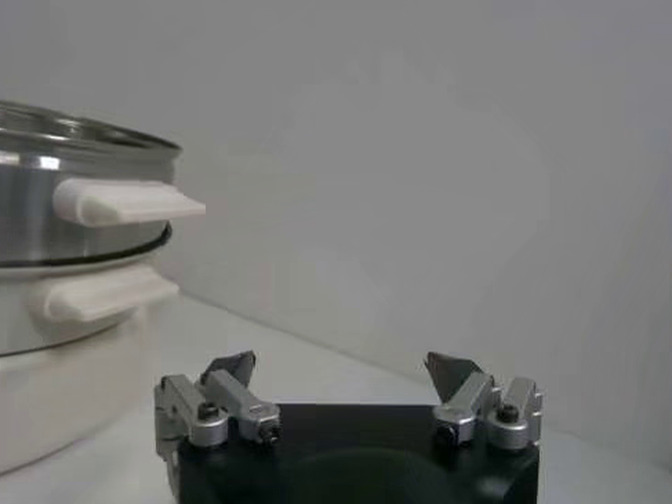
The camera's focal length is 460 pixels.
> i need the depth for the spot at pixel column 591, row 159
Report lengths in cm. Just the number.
47
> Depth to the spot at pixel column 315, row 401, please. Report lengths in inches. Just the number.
18
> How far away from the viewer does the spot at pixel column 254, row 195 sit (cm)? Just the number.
60
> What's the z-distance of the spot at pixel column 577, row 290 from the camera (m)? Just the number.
0.49
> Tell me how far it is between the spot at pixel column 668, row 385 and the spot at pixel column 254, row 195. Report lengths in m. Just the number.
0.52
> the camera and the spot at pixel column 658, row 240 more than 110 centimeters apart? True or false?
False
